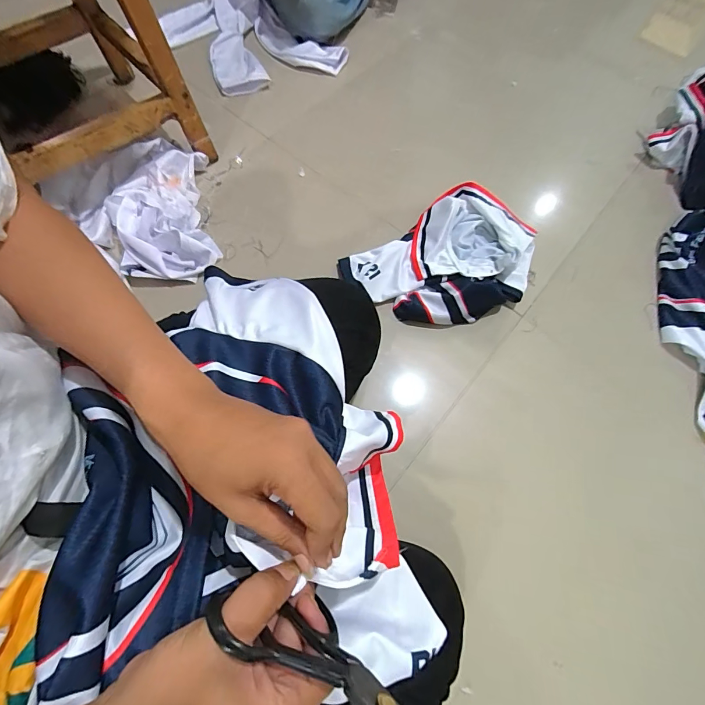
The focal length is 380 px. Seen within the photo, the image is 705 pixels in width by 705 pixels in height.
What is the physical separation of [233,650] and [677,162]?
1.063 m

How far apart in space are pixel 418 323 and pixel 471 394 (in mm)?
143

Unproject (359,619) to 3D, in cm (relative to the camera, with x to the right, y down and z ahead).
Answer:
(0.6, 22.1, 31.3)

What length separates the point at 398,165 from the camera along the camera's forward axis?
29.24 inches

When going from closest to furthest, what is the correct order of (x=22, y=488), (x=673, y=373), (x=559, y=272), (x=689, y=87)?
(x=22, y=488) → (x=673, y=373) → (x=559, y=272) → (x=689, y=87)

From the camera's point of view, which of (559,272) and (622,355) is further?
(559,272)

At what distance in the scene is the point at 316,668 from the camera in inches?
8.62

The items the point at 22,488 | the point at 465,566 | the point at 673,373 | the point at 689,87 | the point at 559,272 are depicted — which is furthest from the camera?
the point at 689,87

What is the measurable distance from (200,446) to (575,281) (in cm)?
68.0

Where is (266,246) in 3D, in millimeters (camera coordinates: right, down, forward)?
(-151, -186, 665)

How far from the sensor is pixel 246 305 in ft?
1.432

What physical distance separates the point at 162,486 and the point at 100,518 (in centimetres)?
7.3

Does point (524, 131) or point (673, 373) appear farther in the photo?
point (524, 131)

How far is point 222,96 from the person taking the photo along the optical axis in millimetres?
794

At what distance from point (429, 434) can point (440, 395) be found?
2.41 inches

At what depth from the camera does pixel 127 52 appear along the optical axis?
2.175 feet

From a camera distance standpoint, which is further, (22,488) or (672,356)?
(672,356)

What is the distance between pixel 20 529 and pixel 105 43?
0.866 metres

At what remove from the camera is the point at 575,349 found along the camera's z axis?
608 millimetres

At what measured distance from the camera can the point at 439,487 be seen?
0.511 meters

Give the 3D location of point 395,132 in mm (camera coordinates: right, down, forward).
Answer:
(89, -455, 783)

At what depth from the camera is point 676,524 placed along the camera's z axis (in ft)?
1.887

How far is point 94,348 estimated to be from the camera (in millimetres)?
276
